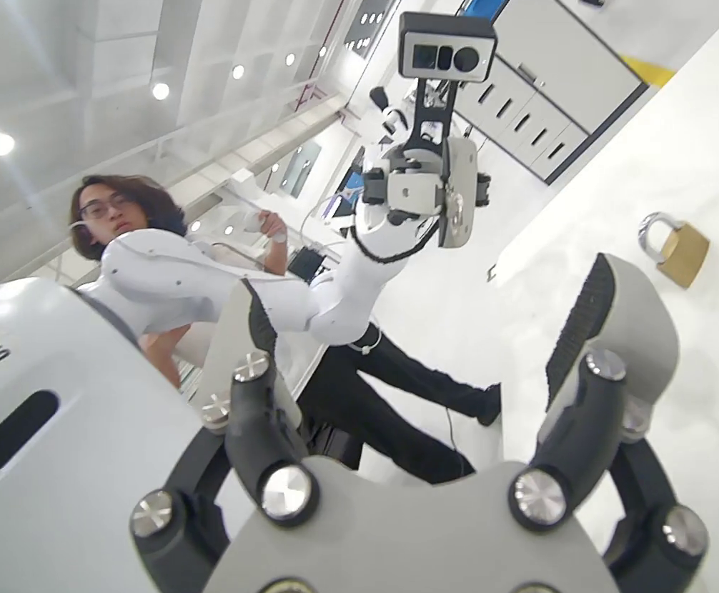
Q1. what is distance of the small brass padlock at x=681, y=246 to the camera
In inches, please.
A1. Maybe 9.0 inches.

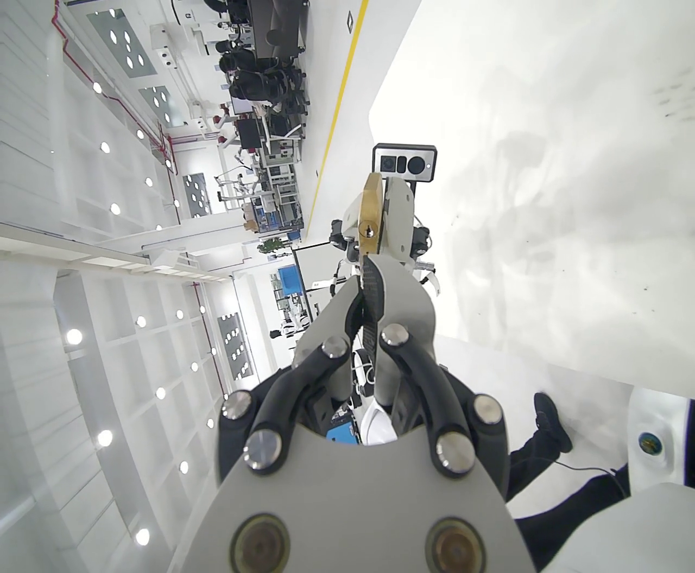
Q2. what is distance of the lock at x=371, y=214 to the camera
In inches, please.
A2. Maybe 6.1 inches.

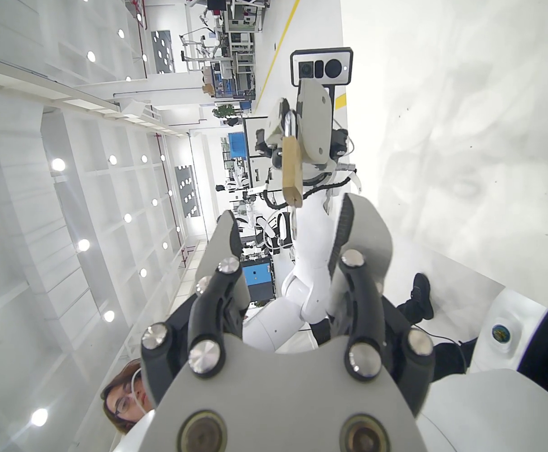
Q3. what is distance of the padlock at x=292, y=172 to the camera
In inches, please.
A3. Maybe 5.0 inches.

